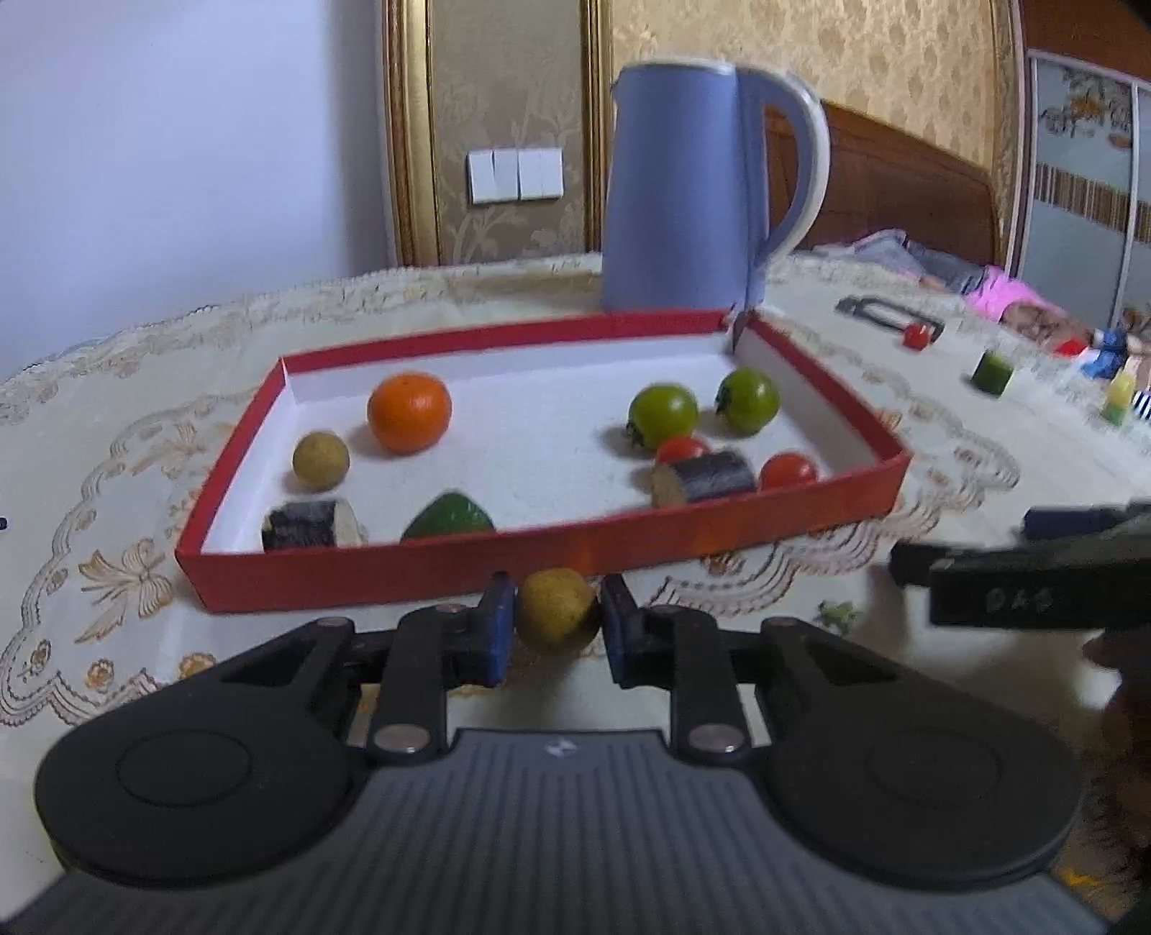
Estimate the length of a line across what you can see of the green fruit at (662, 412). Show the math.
True size ≈ 3.7 cm
Edges: (626, 428), (695, 399)
Apparent size = sqrt((695 - 626)^2 + (428 - 399)^2) = 75 px
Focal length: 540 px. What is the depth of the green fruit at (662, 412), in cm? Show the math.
Distance = focal length * true size / apparent size = 540 * 3.7 / 75 = 26.6 cm
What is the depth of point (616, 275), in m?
0.438
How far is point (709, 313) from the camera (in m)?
0.350
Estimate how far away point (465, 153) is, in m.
0.767
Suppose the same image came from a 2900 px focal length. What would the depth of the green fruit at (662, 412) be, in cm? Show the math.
Distance = focal length * true size / apparent size = 2900 * 3.7 / 75 = 143.1 cm
